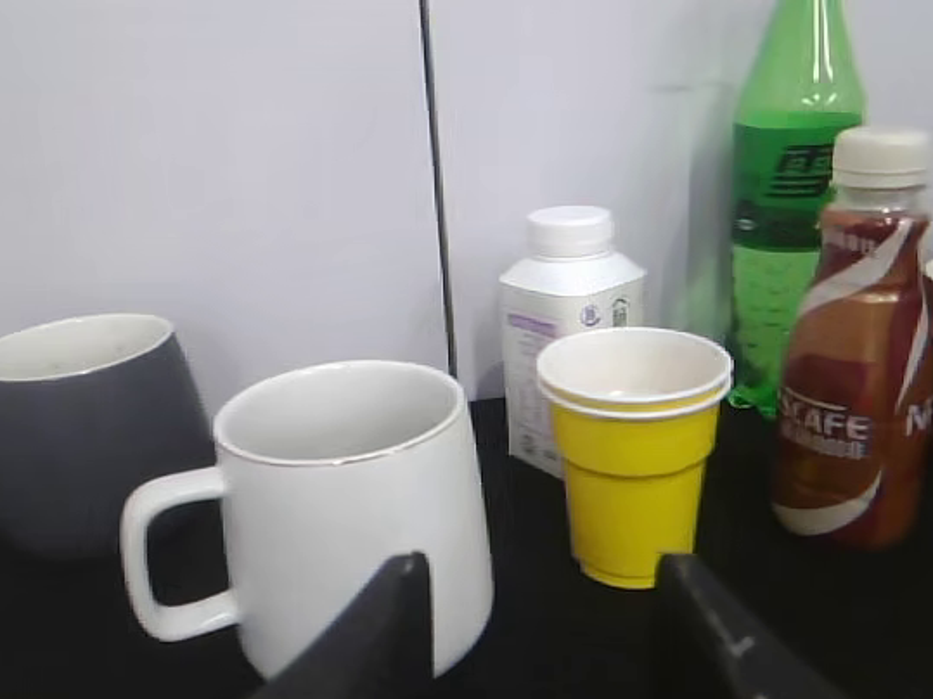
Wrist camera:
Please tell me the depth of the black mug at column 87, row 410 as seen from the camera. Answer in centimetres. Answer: 32.4 cm
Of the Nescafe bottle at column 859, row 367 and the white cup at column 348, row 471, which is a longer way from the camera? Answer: the Nescafe bottle
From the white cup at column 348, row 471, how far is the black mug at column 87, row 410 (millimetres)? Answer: 141 mm
